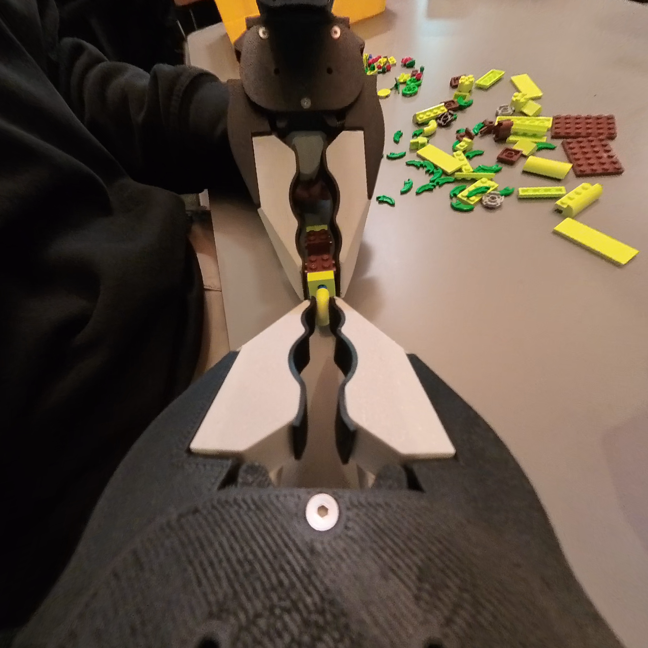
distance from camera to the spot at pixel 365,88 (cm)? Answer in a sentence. The z-distance from the camera to the spot at pixel 365,88 is 16.4 centimeters.
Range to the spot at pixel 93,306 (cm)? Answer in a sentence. The estimated depth of the spot at pixel 93,306 from the camera is 17.2 centimeters.
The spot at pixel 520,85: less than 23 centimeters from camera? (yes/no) no
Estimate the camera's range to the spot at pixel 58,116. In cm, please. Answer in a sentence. Seen from the camera, the spot at pixel 58,116 lies at a depth of 20.6 centimeters.
